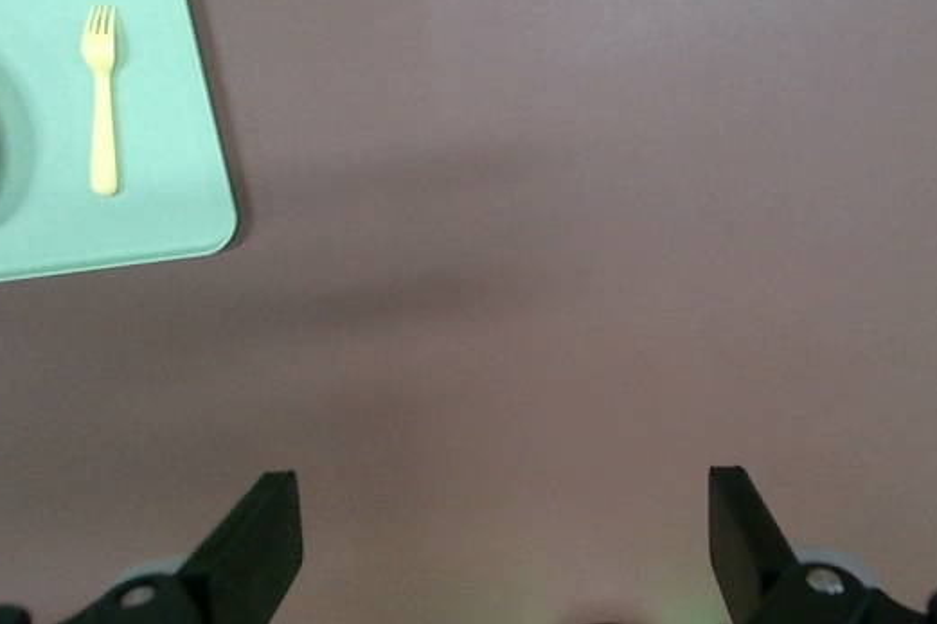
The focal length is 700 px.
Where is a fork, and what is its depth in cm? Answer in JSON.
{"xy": [98, 45], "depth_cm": 56.1}
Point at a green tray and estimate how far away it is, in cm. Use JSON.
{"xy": [40, 222], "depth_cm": 60.0}
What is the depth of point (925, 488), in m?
0.665
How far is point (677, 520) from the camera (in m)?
0.673
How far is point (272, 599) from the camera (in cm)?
13.5
